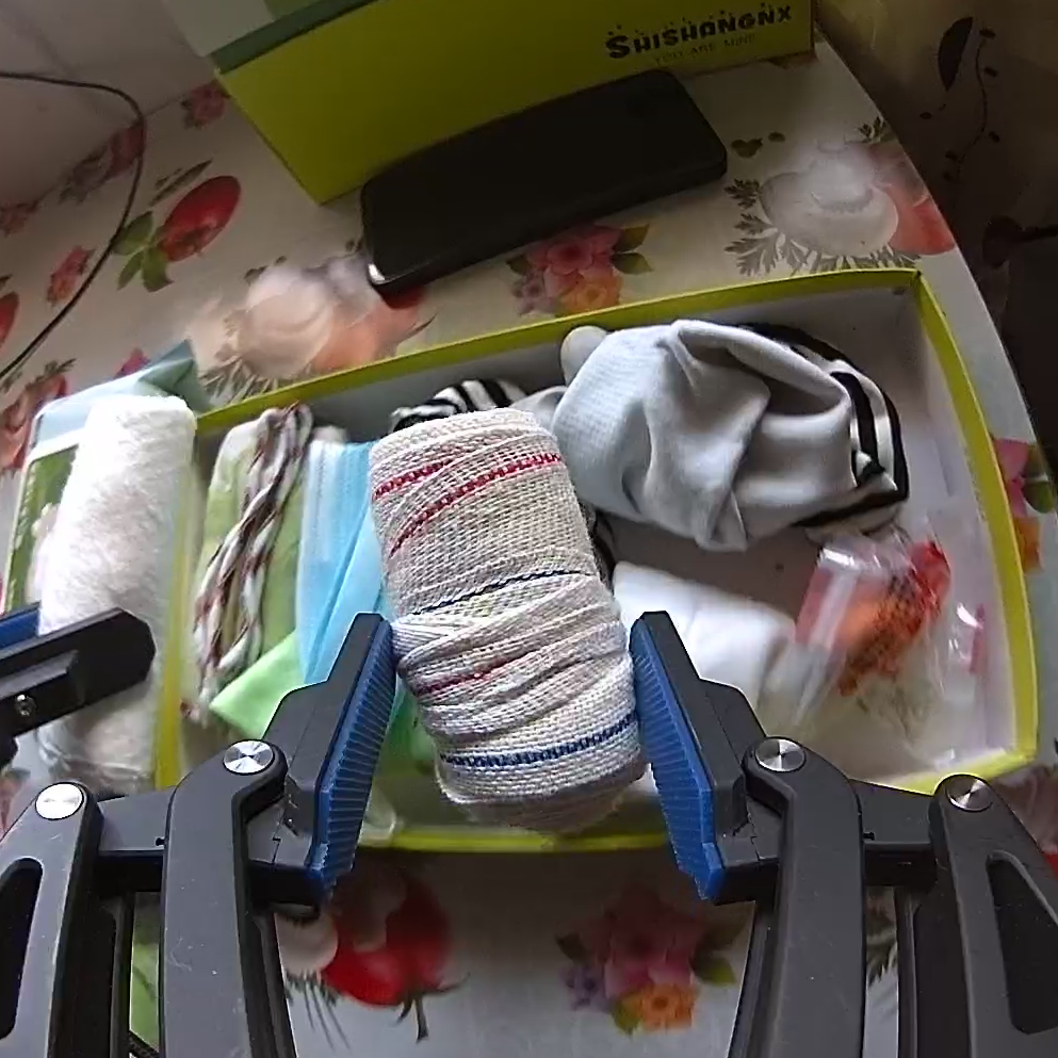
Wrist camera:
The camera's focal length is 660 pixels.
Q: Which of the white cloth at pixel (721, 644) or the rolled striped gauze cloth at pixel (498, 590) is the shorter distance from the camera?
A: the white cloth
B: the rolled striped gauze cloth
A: B
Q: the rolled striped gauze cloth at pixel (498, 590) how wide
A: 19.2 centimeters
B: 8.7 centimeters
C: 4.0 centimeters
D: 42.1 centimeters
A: C
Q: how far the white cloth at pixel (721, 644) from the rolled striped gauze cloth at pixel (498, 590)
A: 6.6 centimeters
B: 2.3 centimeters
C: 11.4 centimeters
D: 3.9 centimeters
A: A
